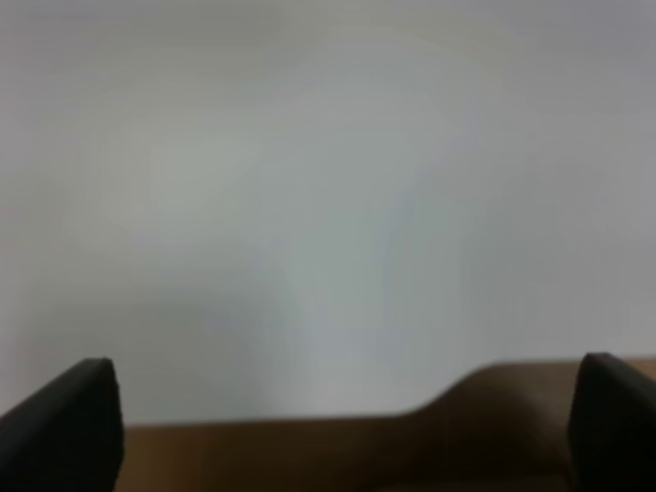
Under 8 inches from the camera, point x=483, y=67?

no

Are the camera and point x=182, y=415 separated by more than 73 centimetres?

no

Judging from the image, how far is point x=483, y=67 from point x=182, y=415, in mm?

That's roughly 252 millimetres.

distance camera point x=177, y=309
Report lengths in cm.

Estimated at 33.5 centimetres.

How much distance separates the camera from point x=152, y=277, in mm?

It's roughly 337 millimetres from the lens.

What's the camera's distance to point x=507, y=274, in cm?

It's about 34.2 centimetres away.

